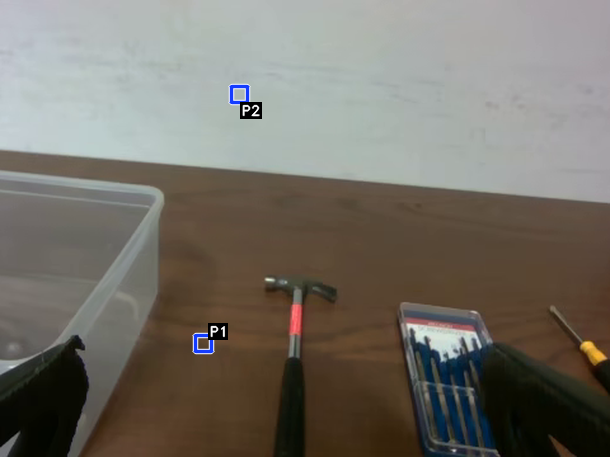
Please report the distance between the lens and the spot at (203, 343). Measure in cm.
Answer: 32.1
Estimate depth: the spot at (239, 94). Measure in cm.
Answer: 54.2
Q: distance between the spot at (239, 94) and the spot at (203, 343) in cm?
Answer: 34.8
